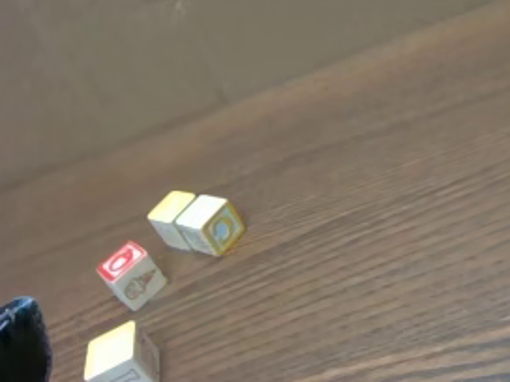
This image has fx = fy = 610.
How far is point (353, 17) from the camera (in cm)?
62.1
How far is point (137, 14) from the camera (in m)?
0.613
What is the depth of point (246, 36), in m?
0.628
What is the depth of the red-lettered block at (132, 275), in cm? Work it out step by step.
Actual size ~ 3.9 cm
Endpoints: (114, 253), (149, 296)
Apparent size = sqrt((149 - 114)**2 + (296 - 253)**2) = 55 px
Distance = focal length * actual size / apparent size = 610 * 3.9 / 55 = 43.3 cm
